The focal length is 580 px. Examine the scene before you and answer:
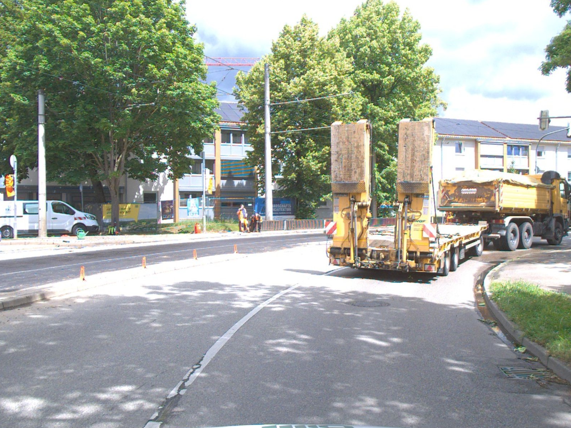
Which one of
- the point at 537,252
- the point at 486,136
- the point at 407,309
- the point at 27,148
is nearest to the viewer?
the point at 407,309

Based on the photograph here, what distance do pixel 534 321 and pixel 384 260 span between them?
5.60 metres

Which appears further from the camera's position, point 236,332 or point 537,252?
point 537,252

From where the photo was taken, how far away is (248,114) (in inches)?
1729

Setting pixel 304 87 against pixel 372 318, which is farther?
pixel 304 87

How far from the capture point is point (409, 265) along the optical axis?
1258 cm

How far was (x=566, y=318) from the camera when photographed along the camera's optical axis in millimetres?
7147

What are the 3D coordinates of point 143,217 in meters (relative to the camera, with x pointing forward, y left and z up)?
(37.55, 9.25, -0.24)

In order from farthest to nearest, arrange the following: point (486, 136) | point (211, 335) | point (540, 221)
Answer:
point (486, 136) > point (540, 221) > point (211, 335)

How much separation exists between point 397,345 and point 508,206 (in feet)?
57.1

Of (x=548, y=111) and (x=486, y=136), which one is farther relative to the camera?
(x=486, y=136)

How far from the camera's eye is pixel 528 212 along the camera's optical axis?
80.1ft

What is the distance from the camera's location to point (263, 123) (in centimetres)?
3963

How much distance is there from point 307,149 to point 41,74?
19184mm

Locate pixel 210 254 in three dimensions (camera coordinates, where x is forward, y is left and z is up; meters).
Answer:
(19.42, 2.52, -1.29)

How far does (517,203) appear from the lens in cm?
2295

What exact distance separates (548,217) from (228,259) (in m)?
15.9

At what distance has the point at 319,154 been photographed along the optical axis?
40.3 metres

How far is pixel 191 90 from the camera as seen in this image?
27653 millimetres

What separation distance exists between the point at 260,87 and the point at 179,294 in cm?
3088

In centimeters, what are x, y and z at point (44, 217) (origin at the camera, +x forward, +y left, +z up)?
(2786, 1164, -15)

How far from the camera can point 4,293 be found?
1015cm

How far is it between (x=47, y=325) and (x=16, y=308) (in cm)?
147
